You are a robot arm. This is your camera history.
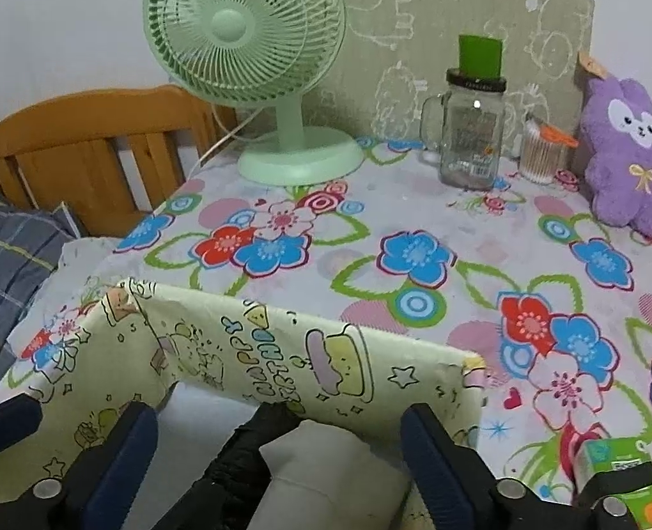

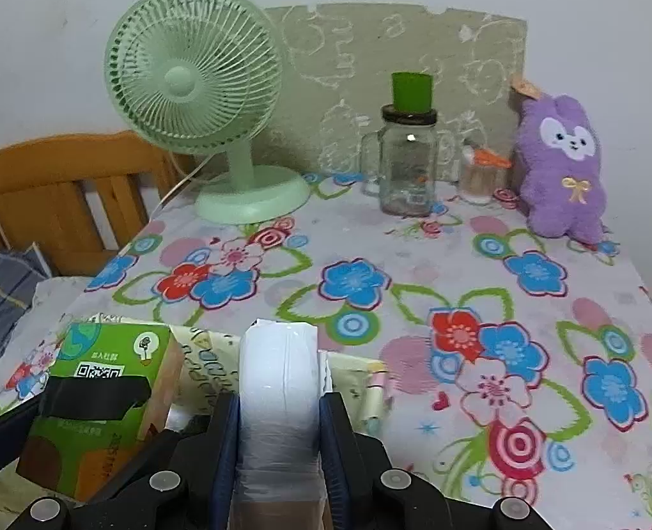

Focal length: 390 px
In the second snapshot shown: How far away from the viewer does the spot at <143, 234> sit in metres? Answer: about 0.522 m
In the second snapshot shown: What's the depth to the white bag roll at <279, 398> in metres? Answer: about 0.114 m
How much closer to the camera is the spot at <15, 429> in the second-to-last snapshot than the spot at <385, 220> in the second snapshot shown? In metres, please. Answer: 0.401 m
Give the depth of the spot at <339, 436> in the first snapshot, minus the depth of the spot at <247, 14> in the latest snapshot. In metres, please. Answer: -0.176 m
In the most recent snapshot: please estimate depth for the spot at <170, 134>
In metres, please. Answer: about 0.421 m
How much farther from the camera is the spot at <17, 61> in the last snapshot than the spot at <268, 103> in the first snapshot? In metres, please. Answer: 0.159 m
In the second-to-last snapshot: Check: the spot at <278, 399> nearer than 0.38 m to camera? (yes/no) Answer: yes
